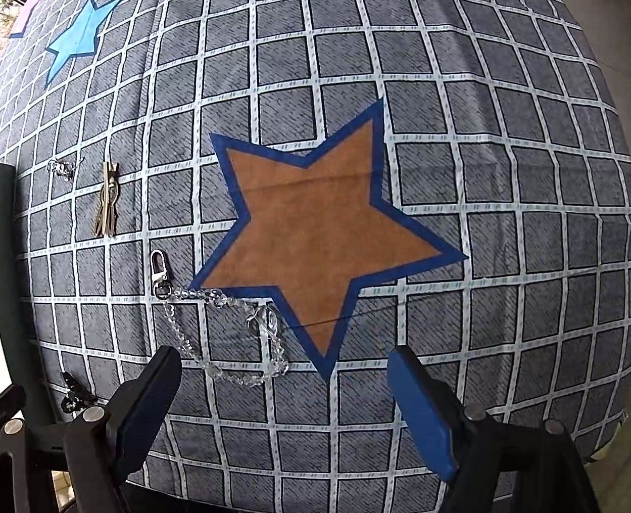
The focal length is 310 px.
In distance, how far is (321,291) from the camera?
0.171 m

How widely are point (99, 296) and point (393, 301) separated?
20.2cm

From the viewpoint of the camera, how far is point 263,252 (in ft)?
0.572

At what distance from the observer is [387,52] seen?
165 mm

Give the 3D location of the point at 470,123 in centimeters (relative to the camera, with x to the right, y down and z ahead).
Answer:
(9.6, -8.1, 16.1)

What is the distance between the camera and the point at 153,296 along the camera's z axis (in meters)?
0.181

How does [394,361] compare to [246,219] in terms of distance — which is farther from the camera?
[246,219]

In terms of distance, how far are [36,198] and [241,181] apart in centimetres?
21.5

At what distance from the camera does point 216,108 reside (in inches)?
6.96

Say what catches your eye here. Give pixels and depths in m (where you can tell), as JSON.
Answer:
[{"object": "bead chain", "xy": [225, 334]}, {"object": "brown star", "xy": [318, 231], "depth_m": 0.171}]

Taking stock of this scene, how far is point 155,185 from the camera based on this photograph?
0.592 ft

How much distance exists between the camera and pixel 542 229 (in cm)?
15.5

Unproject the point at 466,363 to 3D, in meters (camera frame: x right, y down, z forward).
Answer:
(0.091, 0.062, 0.162)

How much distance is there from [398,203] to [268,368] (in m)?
0.121

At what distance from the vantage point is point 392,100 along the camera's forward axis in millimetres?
166

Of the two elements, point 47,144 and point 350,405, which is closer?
point 350,405

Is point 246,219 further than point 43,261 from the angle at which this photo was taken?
No

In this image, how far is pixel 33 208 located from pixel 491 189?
1.206 ft
